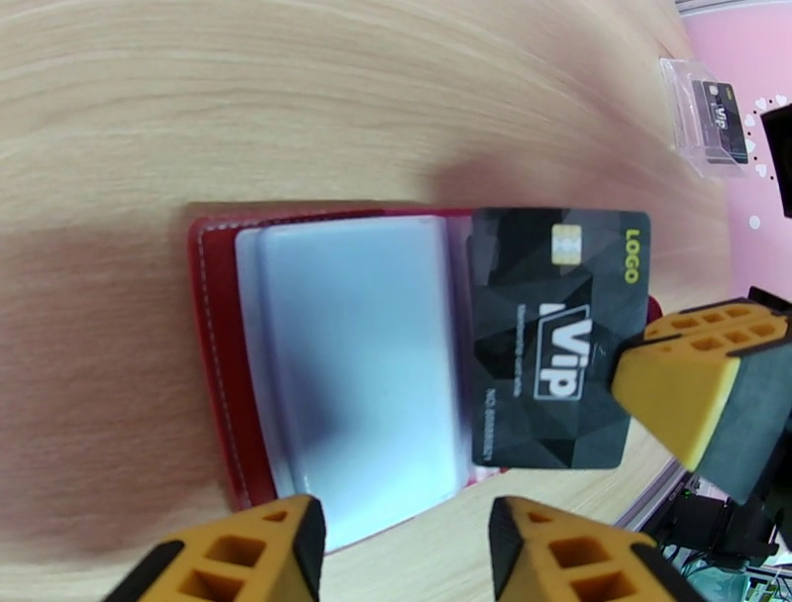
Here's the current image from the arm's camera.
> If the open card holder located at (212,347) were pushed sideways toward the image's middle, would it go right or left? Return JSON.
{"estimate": "right"}
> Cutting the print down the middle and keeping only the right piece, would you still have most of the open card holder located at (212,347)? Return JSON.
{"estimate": "no"}
